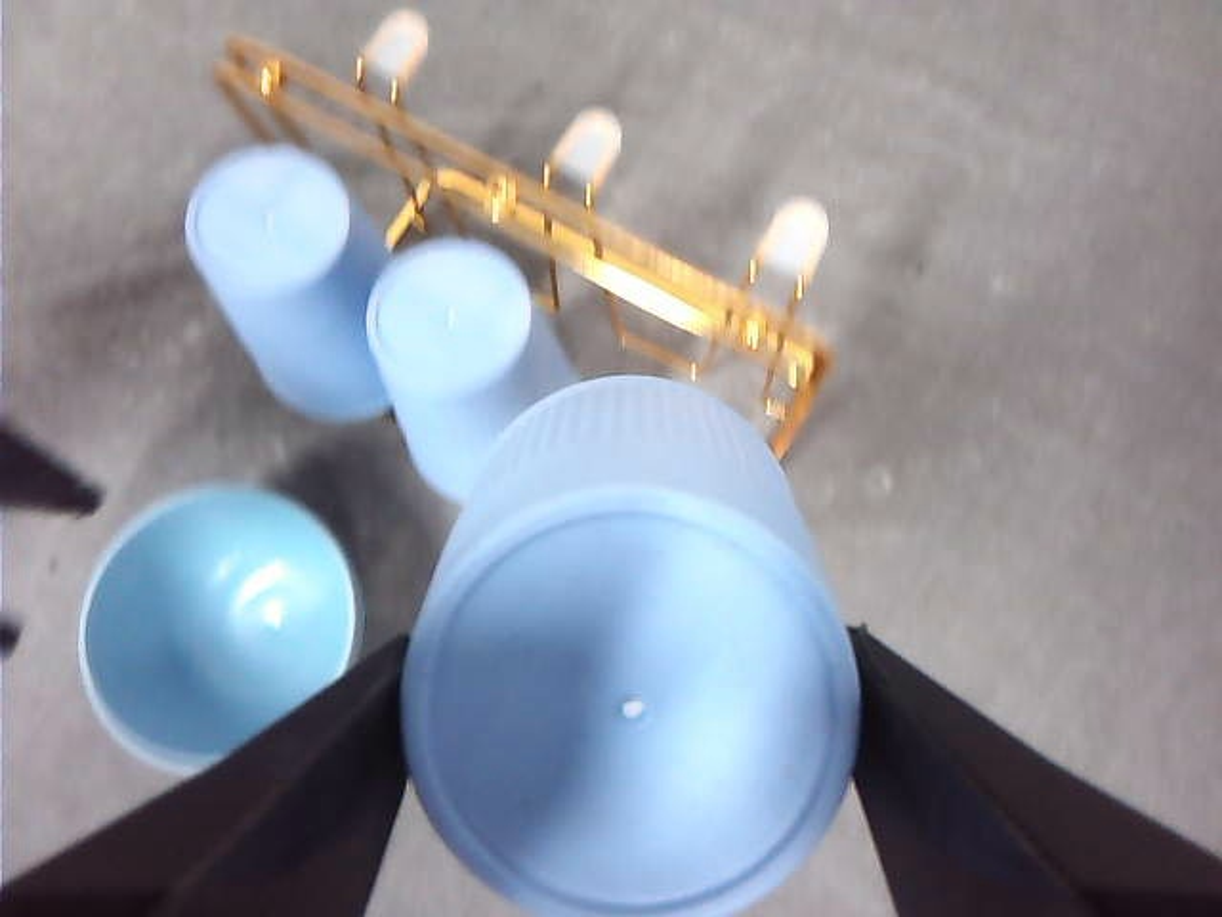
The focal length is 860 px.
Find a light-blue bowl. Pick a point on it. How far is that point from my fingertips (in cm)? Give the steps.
Where the fingertips would meet: pixel (633, 662), depth ≈ 12.3 cm
Light-blue bowl: pixel (222, 606), depth ≈ 41.0 cm
Forward = object depth - fingertip depth = 41.0 - 12.3 = 28.7 cm
Right of the fingertips ≈ -19.2 cm
Down from the fingertips ≈ 4.2 cm
Distance = sqrt(forward^2 + right^2 + down^2) = sqrt(28.7^2 + (-19.2)^2 + 4.2^2) = 34.8 cm
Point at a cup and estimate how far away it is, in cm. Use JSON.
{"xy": [287, 253], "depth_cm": 29.7}
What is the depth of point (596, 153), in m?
0.30
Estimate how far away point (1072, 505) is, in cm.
40.7
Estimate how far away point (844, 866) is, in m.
0.39
